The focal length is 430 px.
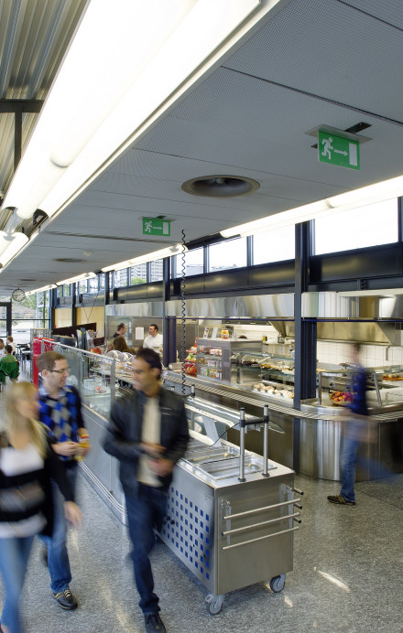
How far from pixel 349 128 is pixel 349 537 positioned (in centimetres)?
346

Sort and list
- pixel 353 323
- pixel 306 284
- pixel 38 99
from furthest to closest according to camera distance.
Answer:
pixel 353 323
pixel 306 284
pixel 38 99

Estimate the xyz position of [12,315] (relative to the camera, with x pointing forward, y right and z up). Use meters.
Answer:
(23.20, -10.14, 0.07)

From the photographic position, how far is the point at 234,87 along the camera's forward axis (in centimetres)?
199

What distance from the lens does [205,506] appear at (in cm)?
295

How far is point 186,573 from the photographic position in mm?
3326

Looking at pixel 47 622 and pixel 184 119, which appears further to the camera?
pixel 47 622

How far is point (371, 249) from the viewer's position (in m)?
5.21

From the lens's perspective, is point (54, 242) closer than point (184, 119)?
No

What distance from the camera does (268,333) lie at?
920 centimetres

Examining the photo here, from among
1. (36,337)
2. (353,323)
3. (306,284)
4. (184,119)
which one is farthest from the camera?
(36,337)

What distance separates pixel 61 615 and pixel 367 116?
3.55 metres

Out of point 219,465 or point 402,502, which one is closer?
point 219,465

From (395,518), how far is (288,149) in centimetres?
374

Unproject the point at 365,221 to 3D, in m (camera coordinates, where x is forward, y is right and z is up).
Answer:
(5.39, 2.05, 1.18)

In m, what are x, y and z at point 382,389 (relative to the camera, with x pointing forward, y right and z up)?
(5.98, 2.50, -1.01)

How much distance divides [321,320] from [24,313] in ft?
70.6

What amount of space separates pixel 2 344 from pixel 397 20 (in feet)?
33.3

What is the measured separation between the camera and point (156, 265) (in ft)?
35.9

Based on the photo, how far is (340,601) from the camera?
3004mm

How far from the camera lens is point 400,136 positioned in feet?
8.41

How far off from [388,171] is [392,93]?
119cm

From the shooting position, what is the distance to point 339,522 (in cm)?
420
